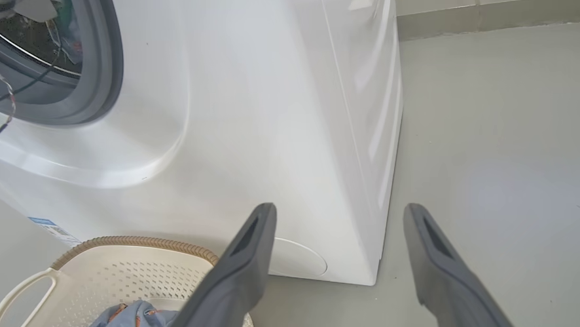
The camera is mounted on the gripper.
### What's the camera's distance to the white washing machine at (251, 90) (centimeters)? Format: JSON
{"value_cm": 21.4}

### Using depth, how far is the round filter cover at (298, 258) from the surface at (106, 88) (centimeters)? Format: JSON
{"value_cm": 25.9}

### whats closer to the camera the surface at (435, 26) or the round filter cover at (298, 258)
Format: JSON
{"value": "round filter cover at (298, 258)"}

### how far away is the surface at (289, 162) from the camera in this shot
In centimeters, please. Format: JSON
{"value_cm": 25.5}

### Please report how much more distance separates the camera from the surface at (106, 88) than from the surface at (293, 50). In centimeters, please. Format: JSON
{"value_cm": 10.4}

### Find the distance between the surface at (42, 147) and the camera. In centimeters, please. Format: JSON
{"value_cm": 40.2}

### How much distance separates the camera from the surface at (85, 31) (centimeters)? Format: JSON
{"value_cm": 24.6}

